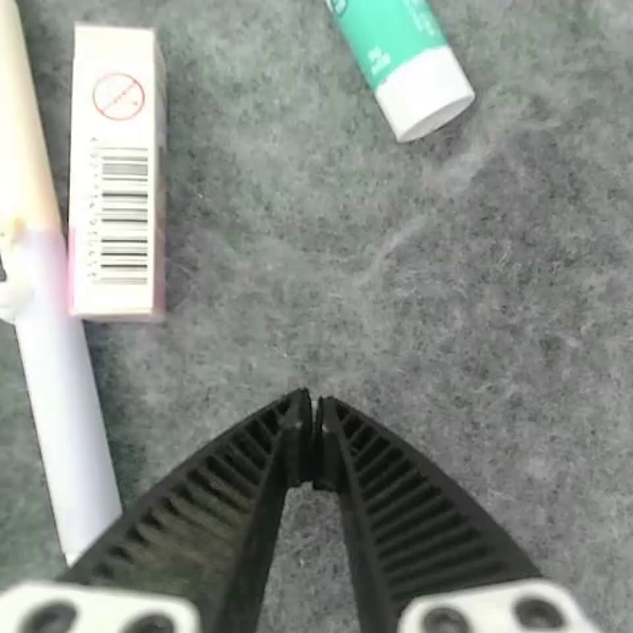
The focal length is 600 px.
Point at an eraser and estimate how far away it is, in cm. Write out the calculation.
Position in the image: (116, 172)
Opposite edges: (117, 27), (117, 319)
Span in pixels = 319 - 27 = 292 px
Physical span ≈ 6.8 cm
Distance from the camera = focal length × physical span / span in pixels = 600 × 6.8 / 292 = 14.0 cm
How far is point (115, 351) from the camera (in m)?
0.147
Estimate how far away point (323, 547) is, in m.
0.152
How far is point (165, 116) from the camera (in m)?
0.151
